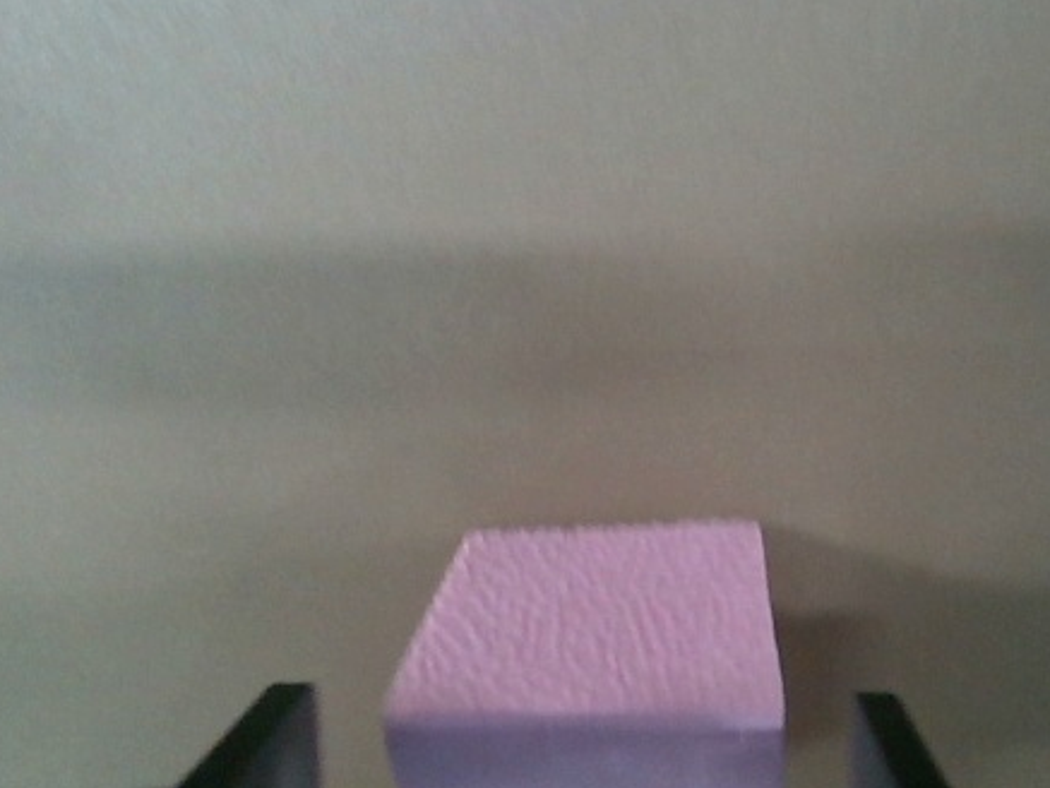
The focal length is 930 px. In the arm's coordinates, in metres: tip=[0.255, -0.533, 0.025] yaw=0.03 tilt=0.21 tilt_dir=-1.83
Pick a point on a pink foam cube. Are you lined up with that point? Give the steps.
Pink foam cube: at (589, 633)
Spot straight below the gripper: (585, 741)
Gap right in the picture ~ 0.002 m
Gap up in the picture ~ 0.025 m
Picture right, in the arm's axes = (cos(yaw), sin(yaw)) = (cos(0.03), sin(0.03)) = (1.000, 0.030)
Picture up, in the arm's axes = (-sin(yaw), cos(yaw)) = (-0.030, 1.000)
Move = gap right * picture right + gap up * picture up = 0.002 * (1.000, 0.030) + 0.025 * (-0.030, 1.000) = (0.001, 0.025) m
Target = tip + move = (0.255, -0.533) + (0.001, 0.025) = (0.256, -0.508) m
Distance to move = sqrt(0.001**2 + 0.025**2) = 0.025 m
Lined up (within 0.02 m)? 0.025 >= 0.02, so no
